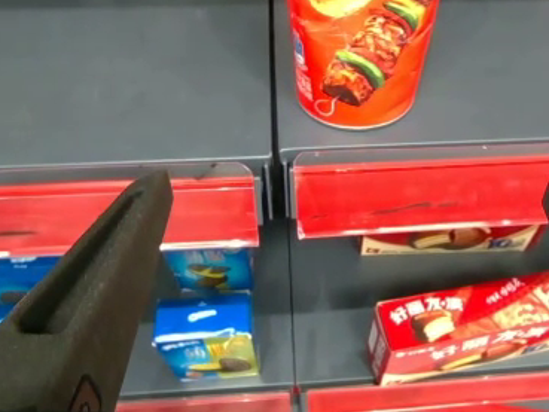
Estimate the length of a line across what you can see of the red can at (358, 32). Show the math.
Physical size ≈ 6.0 cm
Endpoints: (292, 32), (430, 32)
Size in the image = 430 - 292 = 138 px
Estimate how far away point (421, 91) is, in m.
0.26
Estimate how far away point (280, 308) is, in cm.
54.4
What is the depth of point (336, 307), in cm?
54.6
